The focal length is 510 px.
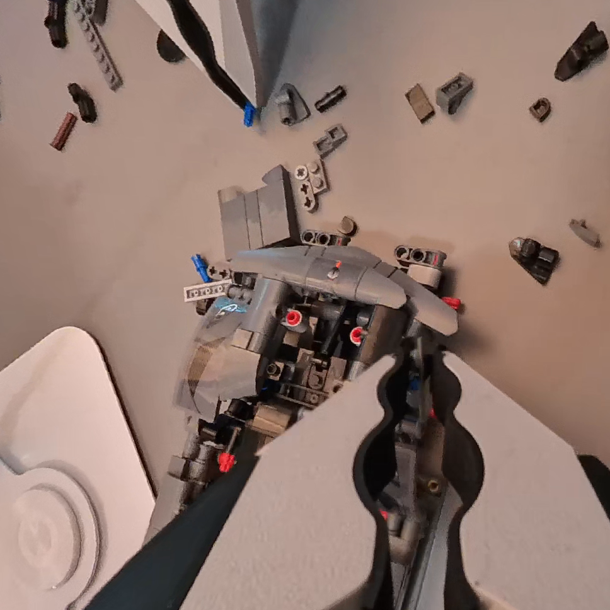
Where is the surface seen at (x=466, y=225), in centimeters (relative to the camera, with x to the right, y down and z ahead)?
(7.7, -3.5, 23.5)

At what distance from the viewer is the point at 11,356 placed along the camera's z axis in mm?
386

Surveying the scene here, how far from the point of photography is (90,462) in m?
0.329

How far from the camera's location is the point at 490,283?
0.223 metres

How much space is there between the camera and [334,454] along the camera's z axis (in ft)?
0.305

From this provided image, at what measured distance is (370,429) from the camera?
3.87 inches

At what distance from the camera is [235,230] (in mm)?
295

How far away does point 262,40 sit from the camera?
12.47 inches

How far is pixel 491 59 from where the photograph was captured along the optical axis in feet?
0.800

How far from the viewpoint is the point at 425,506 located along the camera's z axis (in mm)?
200
